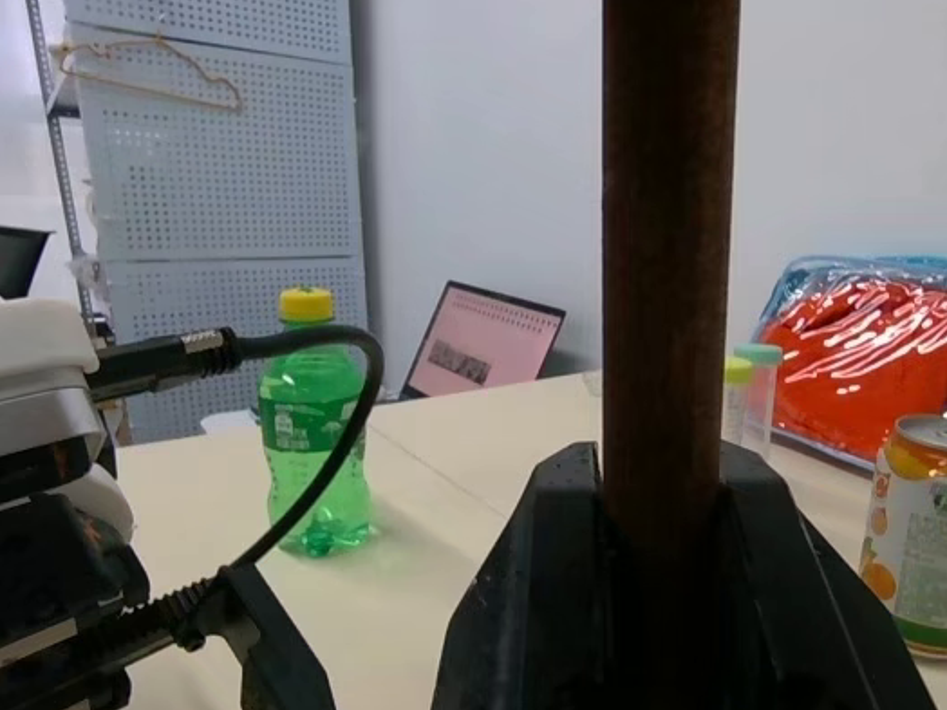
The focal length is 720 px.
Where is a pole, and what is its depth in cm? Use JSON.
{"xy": [669, 13], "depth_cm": 6.4}
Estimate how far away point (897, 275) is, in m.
0.649
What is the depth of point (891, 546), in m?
0.370
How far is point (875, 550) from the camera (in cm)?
38.0
